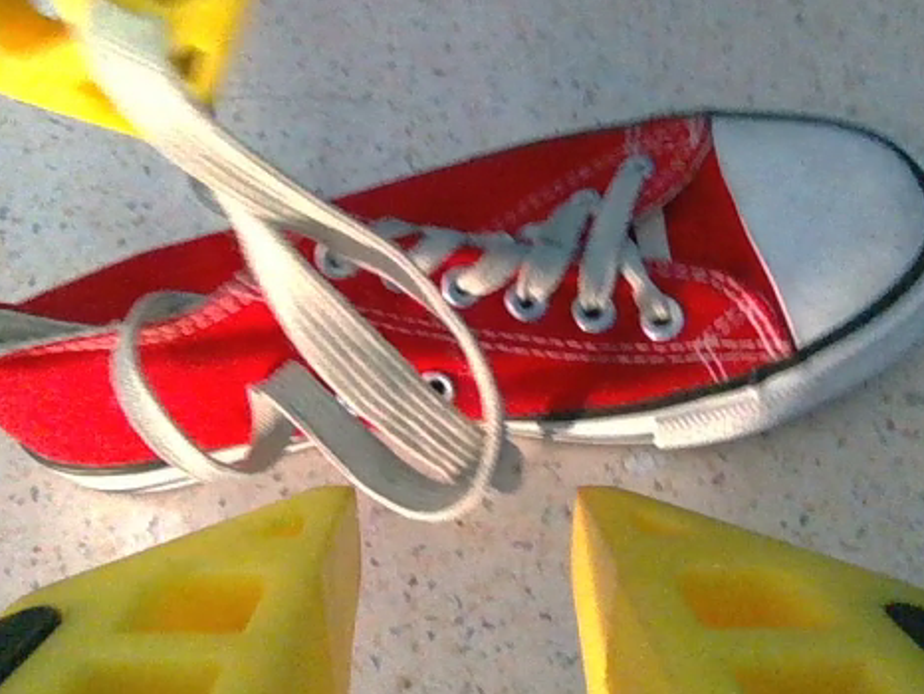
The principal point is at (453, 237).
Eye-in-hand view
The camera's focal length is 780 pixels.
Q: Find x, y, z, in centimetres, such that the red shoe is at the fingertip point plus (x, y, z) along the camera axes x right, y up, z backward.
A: (4.9, 2.5, -8.8)
